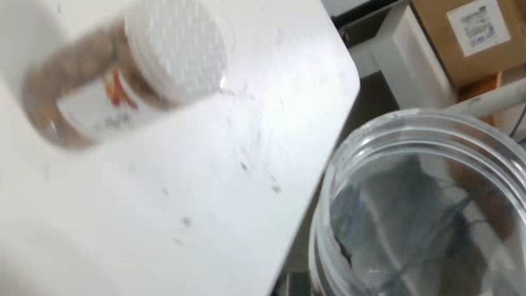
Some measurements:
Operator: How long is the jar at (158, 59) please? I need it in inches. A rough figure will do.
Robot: Approximately 5 in.
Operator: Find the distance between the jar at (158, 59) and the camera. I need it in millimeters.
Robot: I'd estimate 340 mm.
